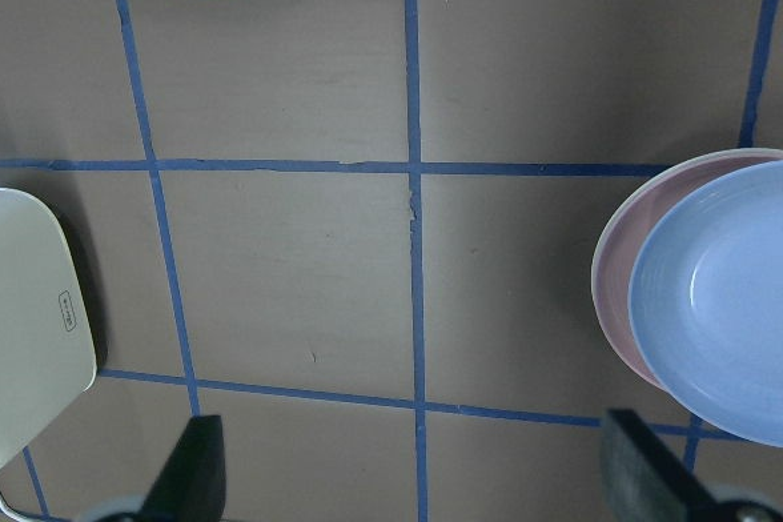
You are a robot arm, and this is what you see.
Q: fingertips—the pink plate at pixel 637,216 distance? A rough figure will do.
A: 360 millimeters
Q: Suppose you drive the end effector forward by 700 millimeters. Would you still come up short of the blue plate at pixel 707,274? (Y/N)
A: N
Q: Say whether the arm needs to shift left or right to align with the blue plate at pixel 707,274.
A: Right
